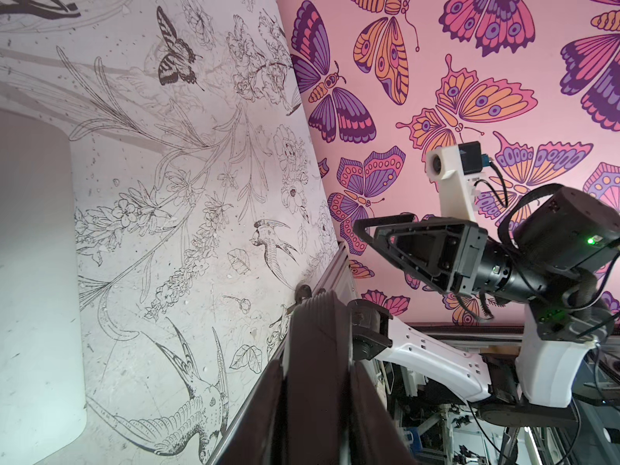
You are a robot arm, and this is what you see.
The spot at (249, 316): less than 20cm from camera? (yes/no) no
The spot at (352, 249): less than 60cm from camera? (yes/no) no
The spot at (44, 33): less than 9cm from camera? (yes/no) no
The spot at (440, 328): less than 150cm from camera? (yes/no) yes
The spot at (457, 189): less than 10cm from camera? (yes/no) no
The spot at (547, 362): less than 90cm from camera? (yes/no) yes
